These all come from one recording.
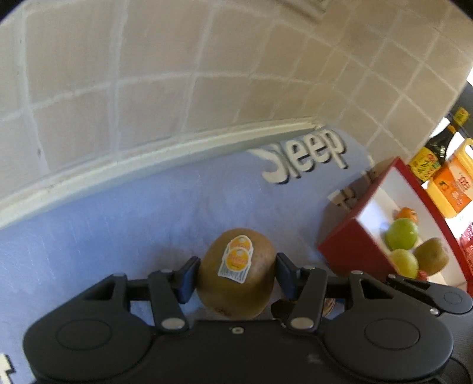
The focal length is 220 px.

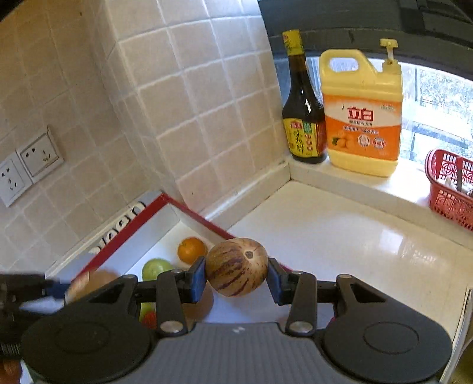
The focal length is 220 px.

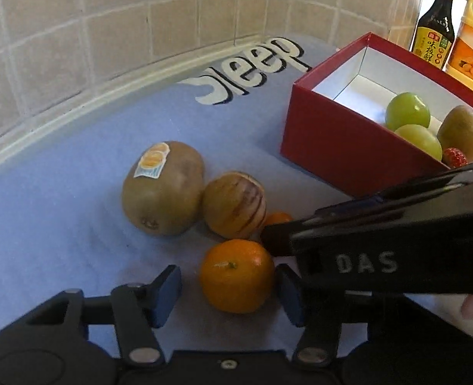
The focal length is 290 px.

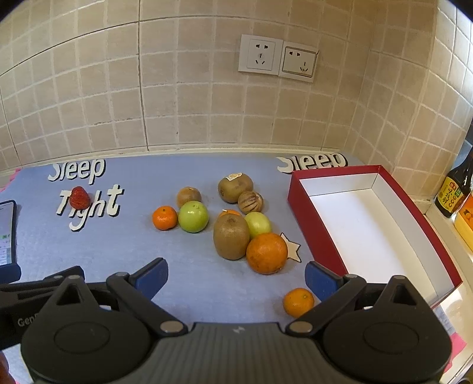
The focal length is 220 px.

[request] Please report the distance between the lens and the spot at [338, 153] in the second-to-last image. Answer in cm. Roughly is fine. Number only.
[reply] 20
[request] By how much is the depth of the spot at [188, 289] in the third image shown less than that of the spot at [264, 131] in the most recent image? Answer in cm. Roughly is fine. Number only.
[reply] 36
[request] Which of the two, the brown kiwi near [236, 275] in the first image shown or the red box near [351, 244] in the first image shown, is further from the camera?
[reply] red box
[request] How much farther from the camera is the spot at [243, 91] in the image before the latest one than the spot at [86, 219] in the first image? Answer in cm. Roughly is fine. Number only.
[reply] 14
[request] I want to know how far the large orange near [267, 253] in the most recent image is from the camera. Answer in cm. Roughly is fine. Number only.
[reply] 29
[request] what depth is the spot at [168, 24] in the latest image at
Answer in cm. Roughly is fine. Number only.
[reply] 31
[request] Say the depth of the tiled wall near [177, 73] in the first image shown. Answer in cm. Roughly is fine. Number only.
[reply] 17
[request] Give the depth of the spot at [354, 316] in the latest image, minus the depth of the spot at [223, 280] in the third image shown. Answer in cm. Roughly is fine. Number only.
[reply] -7
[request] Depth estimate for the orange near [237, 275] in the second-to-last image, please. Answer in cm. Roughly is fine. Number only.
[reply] 13
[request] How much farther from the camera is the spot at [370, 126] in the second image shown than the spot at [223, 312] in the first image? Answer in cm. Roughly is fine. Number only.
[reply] 17
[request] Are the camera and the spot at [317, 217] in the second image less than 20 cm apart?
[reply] Nope.
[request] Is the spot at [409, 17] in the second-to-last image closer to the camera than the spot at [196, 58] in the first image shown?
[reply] Nope.
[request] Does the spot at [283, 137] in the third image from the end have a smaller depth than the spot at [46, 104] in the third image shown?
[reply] Nope.
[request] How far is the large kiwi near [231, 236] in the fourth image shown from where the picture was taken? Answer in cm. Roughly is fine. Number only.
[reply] 30
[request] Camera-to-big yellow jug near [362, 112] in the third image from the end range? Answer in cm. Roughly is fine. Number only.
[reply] 29
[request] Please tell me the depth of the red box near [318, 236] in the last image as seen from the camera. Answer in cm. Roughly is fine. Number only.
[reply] 32
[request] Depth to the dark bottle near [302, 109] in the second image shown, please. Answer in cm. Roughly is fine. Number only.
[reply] 37
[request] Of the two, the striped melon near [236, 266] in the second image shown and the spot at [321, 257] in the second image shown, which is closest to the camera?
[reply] striped melon near [236, 266] in the second image shown
